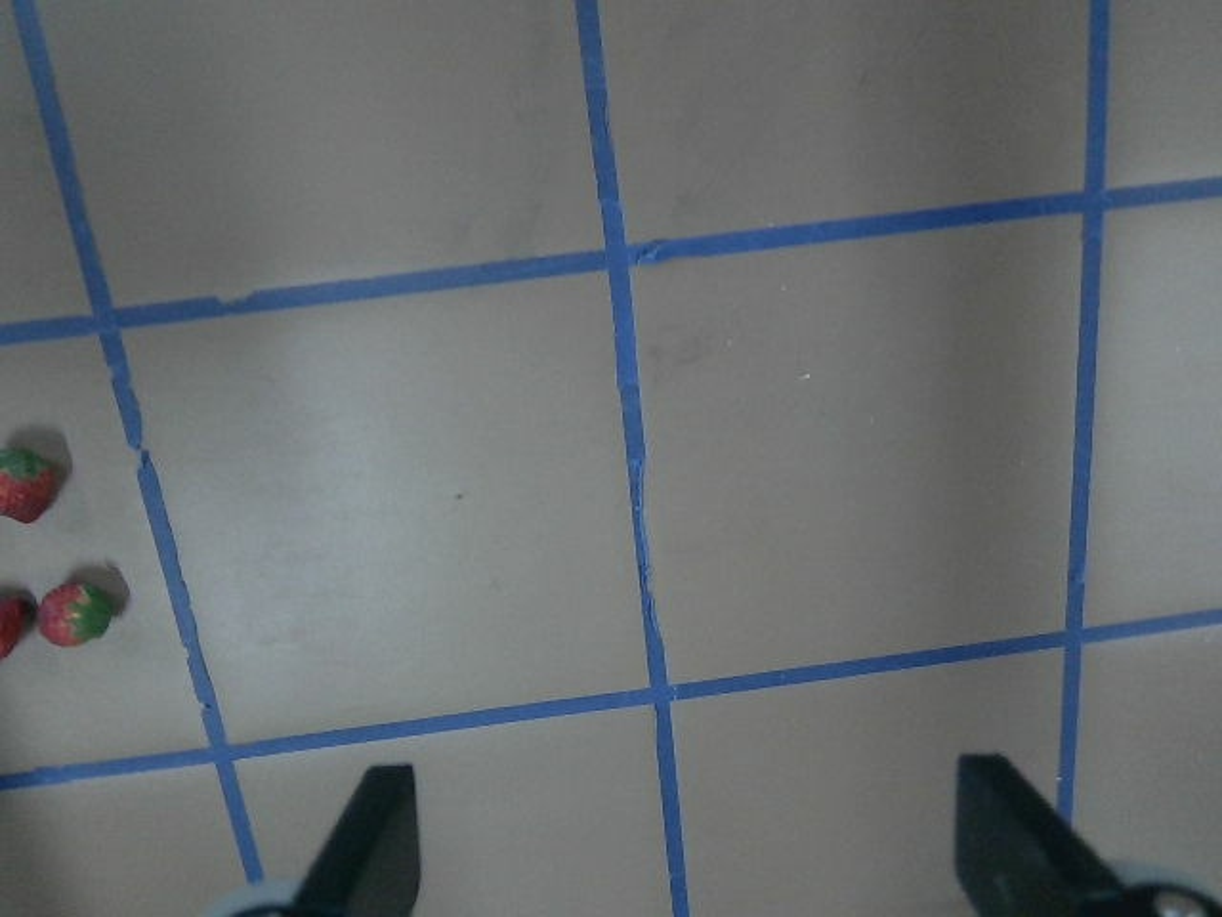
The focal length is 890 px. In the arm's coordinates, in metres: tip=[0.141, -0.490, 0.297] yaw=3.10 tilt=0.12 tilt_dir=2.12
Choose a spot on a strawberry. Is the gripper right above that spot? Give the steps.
Strawberry: at (27, 476)
Where the gripper would land: (602, 457)
Gap right in the image ≈ -0.269 m
Gap up in the image ≈ 0.005 m, after correcting for the viewing angle (in raw pixels, the point is below the landing spot)
Image right, in the arm's axes = (cos(yaw), sin(yaw)) = (cos(3.10), sin(3.10)) = (-0.999, 0.042)
Image up, in the arm's axes = (-sin(yaw), cos(yaw)) = (-0.042, -0.999)
Move = gap right × image right + gap up × image up = -0.269 × (-0.999, 0.042) + 0.005 × (-0.042, -0.999) = (0.269, -0.016) m
Goal = tip + move = (0.141, -0.490) + (0.269, -0.016) = (0.410, -0.506) m
Length of the move = √(0.269² + (-0.016)²) = 0.269 m
Lined up (within 0.02 m)? 0.269 ≥ 0.02, so no
